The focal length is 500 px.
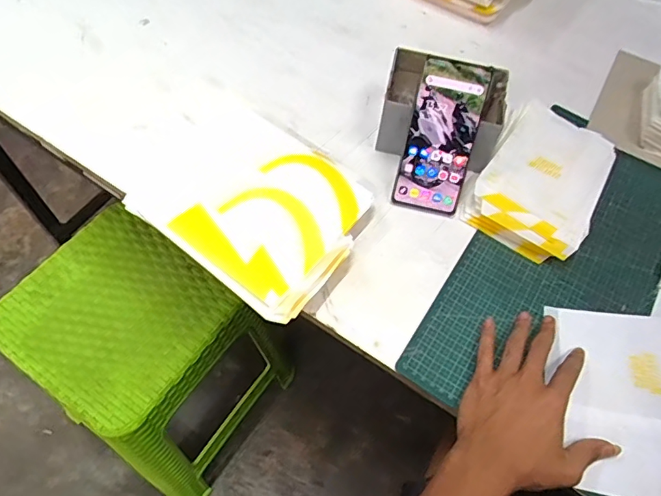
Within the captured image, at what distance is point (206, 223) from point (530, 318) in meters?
0.344

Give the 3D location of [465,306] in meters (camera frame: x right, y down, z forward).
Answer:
(0.142, 0.061, 0.518)

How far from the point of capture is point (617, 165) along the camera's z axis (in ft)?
2.068

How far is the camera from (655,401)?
467 mm

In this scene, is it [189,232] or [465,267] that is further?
[465,267]

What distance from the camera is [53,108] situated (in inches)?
24.91

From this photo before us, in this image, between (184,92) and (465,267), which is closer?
(465,267)

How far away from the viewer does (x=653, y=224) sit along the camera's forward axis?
573 millimetres

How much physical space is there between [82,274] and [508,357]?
601mm

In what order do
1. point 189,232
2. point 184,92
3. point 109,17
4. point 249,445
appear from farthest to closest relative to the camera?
point 249,445, point 109,17, point 184,92, point 189,232

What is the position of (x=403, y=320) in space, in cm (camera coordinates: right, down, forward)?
(7.4, 7.4, 50.5)

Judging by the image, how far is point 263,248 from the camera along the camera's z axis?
49.2 centimetres

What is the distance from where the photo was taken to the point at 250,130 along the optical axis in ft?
2.054

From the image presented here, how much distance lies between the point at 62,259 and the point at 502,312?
2.040 ft

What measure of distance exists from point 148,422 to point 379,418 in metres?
0.556

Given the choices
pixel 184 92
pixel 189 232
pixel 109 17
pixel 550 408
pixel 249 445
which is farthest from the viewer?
pixel 249 445

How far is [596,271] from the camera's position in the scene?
1.807 ft

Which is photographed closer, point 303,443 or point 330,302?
point 330,302

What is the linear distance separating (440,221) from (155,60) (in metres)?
0.451

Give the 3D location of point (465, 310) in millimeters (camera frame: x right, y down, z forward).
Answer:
(141, 65, 516)

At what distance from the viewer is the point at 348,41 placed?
74.6 cm

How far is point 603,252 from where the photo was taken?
22.05 inches

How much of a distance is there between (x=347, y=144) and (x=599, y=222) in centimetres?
31.7
